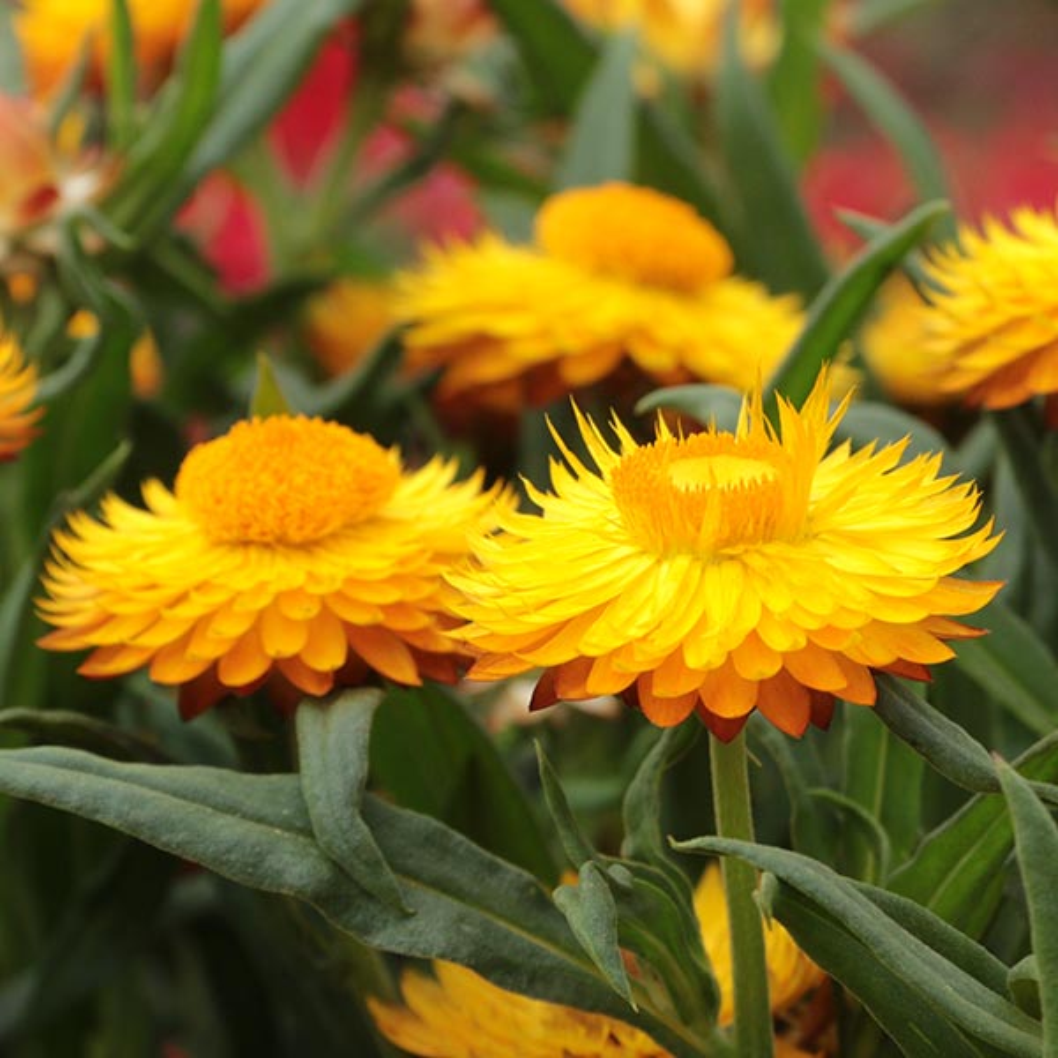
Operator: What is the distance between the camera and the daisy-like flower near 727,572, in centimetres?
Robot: The daisy-like flower near 727,572 sits about 23.7 cm away.
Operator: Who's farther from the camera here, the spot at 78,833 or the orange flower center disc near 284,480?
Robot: The spot at 78,833 is further.
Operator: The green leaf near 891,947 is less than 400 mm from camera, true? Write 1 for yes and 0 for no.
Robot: 1
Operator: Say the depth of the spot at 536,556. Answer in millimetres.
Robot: The camera is 242 mm from the spot at 536,556.
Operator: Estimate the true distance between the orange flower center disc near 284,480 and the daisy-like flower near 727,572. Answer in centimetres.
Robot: It comes to 5.6 cm.
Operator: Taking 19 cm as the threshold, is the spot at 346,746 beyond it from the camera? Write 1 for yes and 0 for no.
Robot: 1
